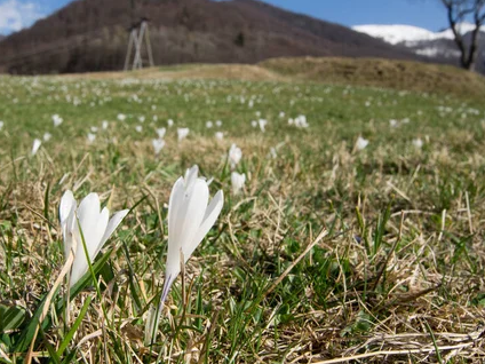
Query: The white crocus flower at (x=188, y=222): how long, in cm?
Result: Maybe 5.4 cm.
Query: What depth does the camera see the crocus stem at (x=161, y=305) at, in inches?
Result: 7.6 in, roughly.
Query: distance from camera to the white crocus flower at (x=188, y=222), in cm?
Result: Roughly 18.2 cm from the viewpoint.
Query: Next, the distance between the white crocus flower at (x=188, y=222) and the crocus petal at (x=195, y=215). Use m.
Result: Roughly 0.004 m in a straight line.
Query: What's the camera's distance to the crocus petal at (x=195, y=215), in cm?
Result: It's about 18.1 cm away.
